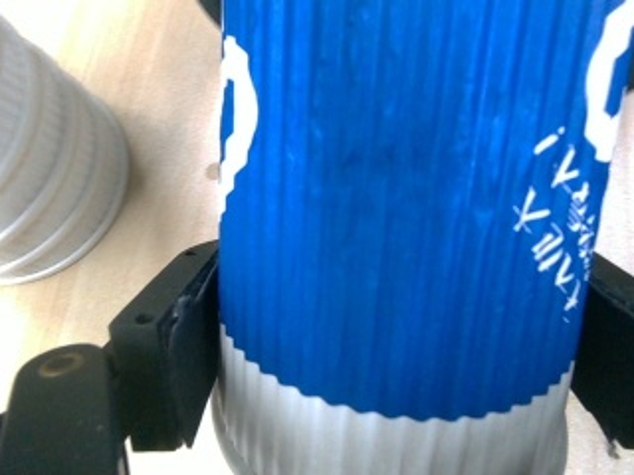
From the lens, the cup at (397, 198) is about 47 mm away.
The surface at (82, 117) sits 138 mm from the camera.
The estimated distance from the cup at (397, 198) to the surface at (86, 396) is 47 mm.
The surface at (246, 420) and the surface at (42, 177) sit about 99 mm from each other.
